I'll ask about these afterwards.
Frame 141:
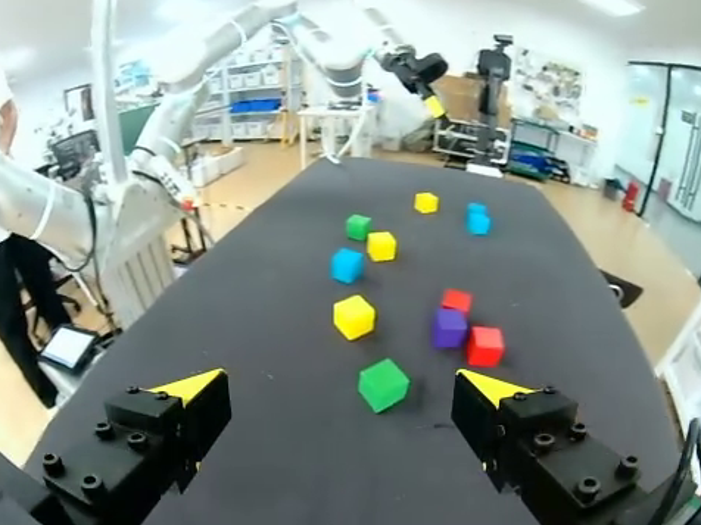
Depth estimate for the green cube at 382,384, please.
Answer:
about 24.2 cm
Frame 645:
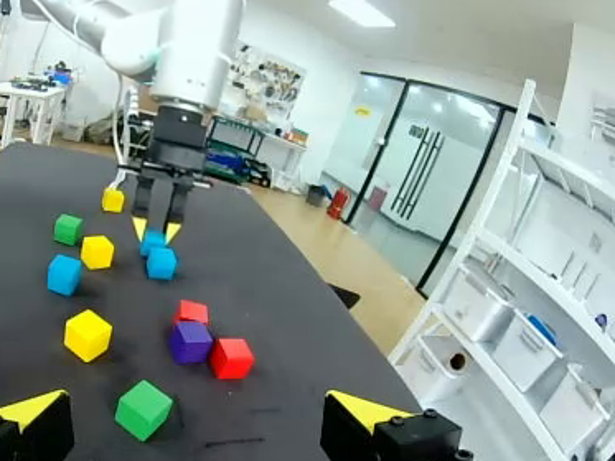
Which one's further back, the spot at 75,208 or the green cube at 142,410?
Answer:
the spot at 75,208
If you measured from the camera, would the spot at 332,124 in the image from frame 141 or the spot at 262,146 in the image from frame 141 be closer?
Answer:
the spot at 332,124 in the image from frame 141
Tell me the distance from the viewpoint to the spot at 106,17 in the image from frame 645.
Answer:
about 38.3 cm
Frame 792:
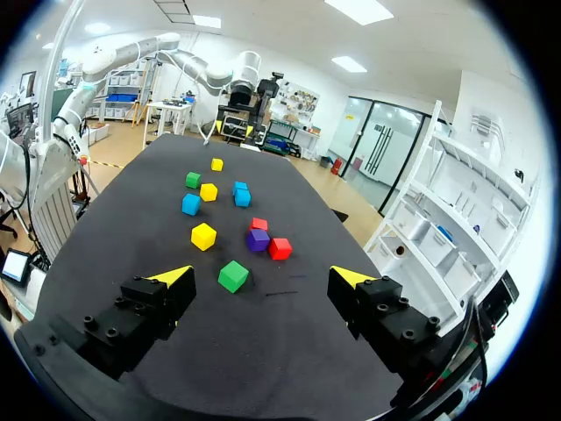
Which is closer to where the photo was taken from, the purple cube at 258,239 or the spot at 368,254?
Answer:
the purple cube at 258,239
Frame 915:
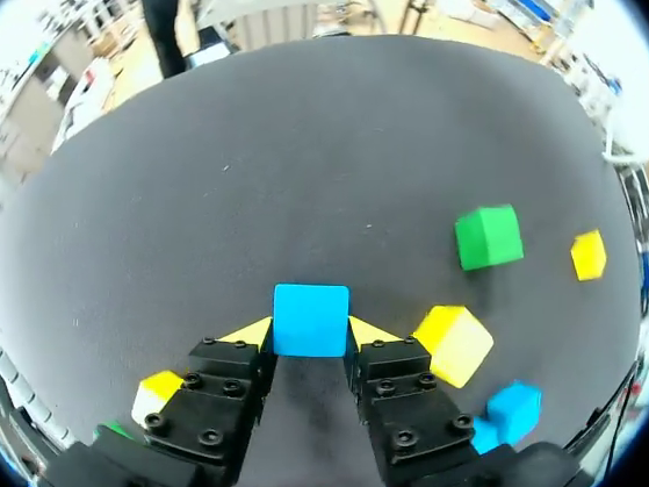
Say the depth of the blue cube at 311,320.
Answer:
about 9.1 cm
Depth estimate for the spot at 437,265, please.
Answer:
about 13.3 cm
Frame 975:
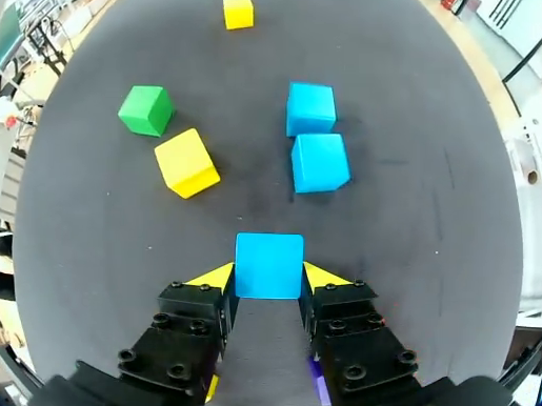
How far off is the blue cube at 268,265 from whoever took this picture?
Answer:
about 10.1 cm
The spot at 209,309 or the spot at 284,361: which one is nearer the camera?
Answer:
the spot at 209,309
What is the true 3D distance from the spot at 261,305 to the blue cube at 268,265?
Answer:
about 5.4 cm
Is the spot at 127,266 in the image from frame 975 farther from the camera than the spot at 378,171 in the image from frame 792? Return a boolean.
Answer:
false
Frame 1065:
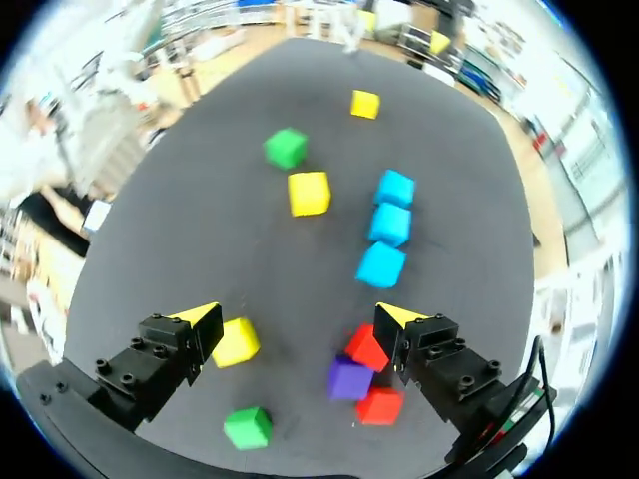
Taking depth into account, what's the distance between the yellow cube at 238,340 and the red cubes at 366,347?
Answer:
about 9.9 cm
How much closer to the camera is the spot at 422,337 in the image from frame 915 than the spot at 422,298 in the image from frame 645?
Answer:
355.6 cm
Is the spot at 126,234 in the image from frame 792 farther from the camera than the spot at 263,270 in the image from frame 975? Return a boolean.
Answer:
true
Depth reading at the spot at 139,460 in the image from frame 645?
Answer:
about 18.8 cm
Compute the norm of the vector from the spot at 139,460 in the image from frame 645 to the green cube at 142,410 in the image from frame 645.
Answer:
about 4.0 cm
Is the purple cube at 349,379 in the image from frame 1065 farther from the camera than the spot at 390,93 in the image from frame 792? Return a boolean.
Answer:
false
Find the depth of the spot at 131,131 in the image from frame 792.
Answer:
about 280.2 cm
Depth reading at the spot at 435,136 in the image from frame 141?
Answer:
about 380.4 cm
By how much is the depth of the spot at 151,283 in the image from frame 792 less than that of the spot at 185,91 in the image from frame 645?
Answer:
32.5 cm
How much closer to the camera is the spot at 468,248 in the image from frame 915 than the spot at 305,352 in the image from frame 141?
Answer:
18.3 cm
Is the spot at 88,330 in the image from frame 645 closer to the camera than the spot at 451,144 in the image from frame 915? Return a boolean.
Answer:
false
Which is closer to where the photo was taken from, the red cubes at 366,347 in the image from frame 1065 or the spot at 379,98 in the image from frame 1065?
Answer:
the red cubes at 366,347 in the image from frame 1065
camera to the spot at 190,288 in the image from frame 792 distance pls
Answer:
about 9.8 cm
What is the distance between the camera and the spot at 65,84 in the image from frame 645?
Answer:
about 234.2 cm
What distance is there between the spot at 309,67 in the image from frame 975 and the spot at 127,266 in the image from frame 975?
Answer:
about 23.2 cm
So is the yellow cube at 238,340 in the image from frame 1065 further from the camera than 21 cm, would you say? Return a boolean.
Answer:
false
